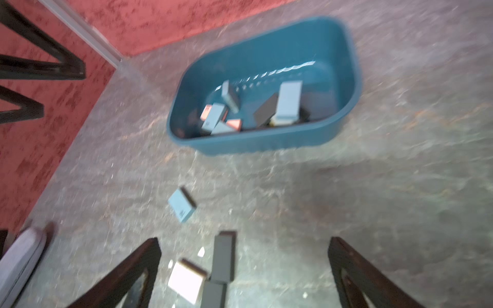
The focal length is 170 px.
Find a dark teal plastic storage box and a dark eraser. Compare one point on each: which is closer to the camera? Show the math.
Dark teal plastic storage box: at (307, 51), depth ≈ 26.2 cm
Dark eraser: at (214, 290), depth ≈ 18.9 cm
Comparison: 18.9 < 26.2
Closer to the camera: dark eraser
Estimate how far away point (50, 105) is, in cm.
49.8
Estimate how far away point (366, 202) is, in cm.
17.9
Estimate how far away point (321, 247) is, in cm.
17.7
